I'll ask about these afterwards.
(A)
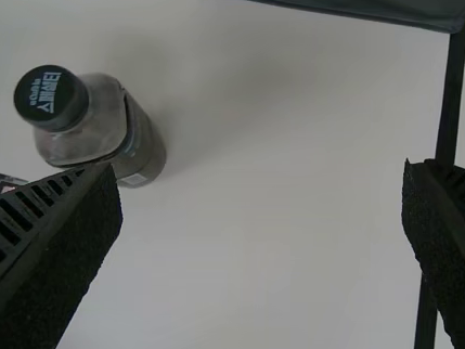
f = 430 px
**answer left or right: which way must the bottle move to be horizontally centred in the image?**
right

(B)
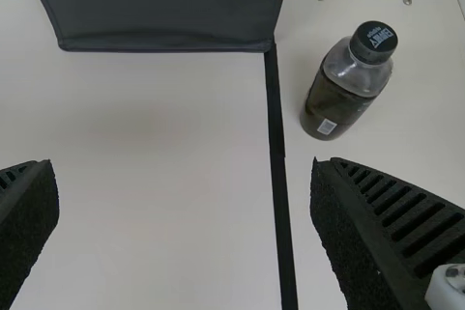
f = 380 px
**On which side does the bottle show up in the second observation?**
right

